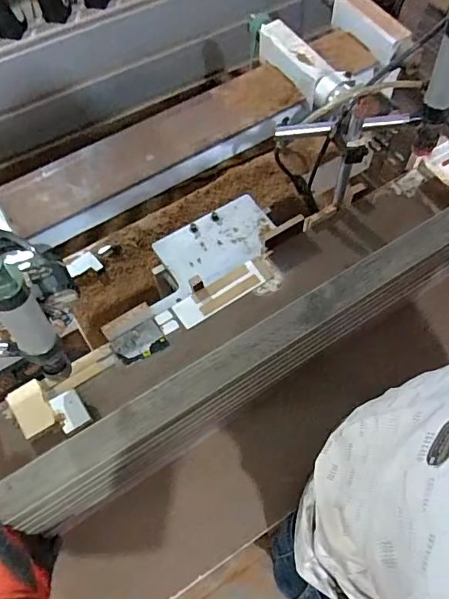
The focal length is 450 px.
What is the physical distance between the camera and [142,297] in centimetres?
106.9

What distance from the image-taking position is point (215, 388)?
0.535 m

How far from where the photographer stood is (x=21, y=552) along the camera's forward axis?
1.489 feet

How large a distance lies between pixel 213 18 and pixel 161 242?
86.1 cm

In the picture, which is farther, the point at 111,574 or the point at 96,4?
the point at 96,4

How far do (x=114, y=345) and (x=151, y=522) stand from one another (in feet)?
0.917

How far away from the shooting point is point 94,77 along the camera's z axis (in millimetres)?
1367

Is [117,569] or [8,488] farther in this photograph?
[117,569]

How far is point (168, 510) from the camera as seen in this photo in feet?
2.005

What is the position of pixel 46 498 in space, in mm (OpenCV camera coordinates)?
(-193, 219, 474)

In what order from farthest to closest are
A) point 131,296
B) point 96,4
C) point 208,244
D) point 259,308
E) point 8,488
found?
point 96,4, point 131,296, point 208,244, point 259,308, point 8,488

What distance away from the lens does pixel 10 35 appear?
3.995 ft

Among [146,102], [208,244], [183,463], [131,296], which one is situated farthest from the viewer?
[146,102]

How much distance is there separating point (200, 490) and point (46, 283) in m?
0.410

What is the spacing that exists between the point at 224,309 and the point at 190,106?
1.658 feet

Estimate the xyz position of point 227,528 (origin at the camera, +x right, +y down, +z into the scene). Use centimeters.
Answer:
(0.5, 32.6, 60.0)

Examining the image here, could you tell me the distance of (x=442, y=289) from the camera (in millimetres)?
797

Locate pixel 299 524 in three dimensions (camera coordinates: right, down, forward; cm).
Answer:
(9.3, 27.8, 51.6)

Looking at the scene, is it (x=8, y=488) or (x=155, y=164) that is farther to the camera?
(x=155, y=164)

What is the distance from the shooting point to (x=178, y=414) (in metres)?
0.524

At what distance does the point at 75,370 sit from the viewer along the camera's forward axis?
0.704 metres

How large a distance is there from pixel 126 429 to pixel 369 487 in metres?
0.277

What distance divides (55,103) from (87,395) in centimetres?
101.2
